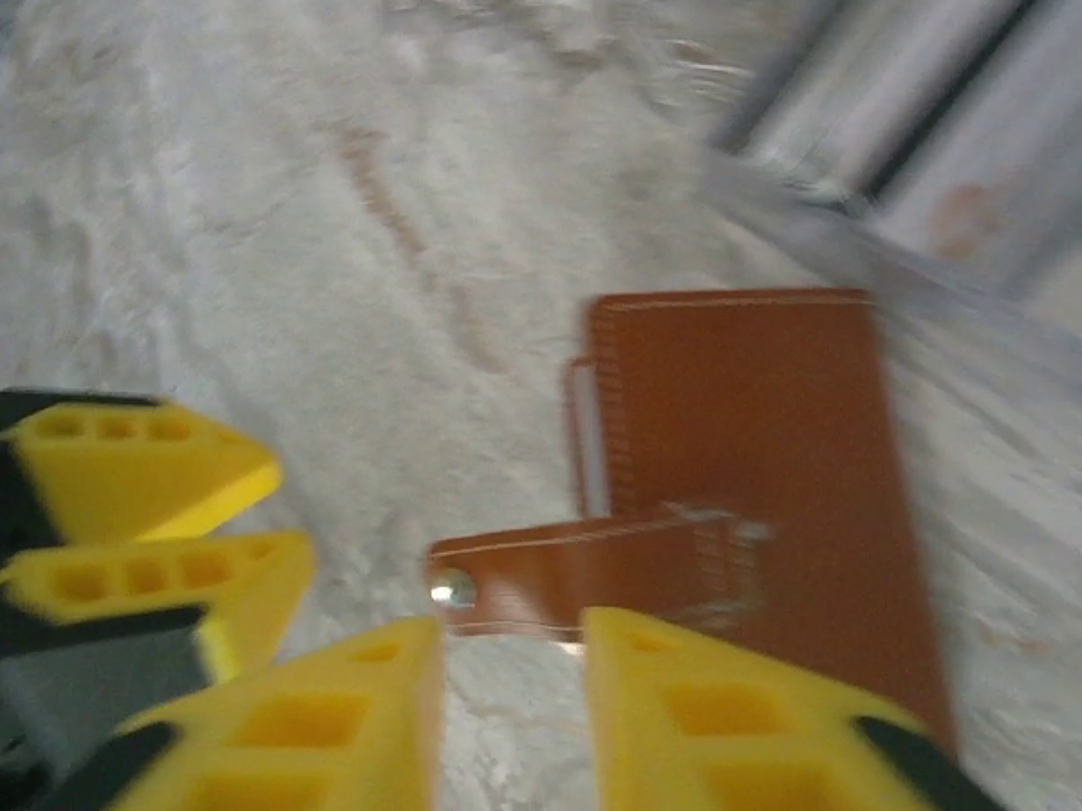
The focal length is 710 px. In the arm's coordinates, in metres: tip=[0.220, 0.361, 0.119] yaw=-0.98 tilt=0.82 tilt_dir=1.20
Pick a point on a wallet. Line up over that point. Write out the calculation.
Wallet: at (766, 432)
Spot straight below the gripper: (628, 610)
Error right in the picture ≈ 0.022 m
Error up in the picture ≈ 0.032 m
Picture right, in the arm's axes = (cos(yaw), sin(yaw)) = (cos(-0.98), sin(-0.98)) = (0.557, -0.830)
Picture up, in the arm's axes = (-sin(yaw), cos(yaw)) = (0.830, 0.557)
Move = error right × picture right + error up × picture up = 0.022 × (0.557, -0.830) + 0.032 × (0.830, 0.557) = (0.039, 0.000) m
Goal = tip + move = (0.220, 0.361) + (0.039, 0.000) = (0.259, 0.361) m
Length of the move = √(0.039² + 0.000²) = 0.039 m
Already lined up (within 0.02 m)? 0.039 ≥ 0.02, so no
